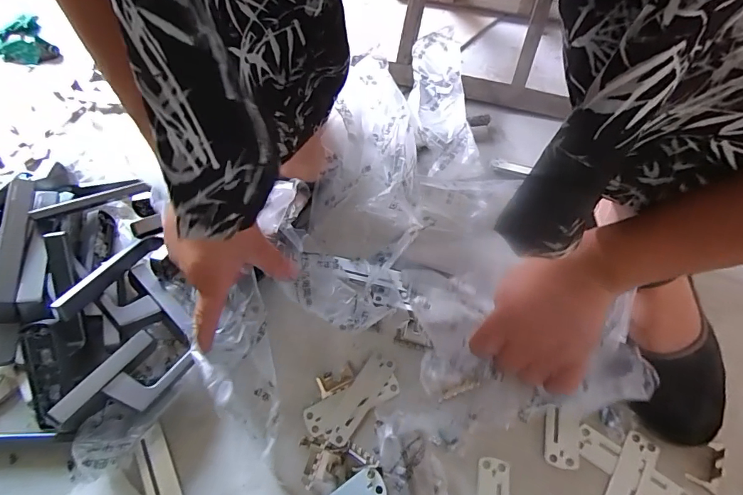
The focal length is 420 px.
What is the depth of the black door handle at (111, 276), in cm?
43.2
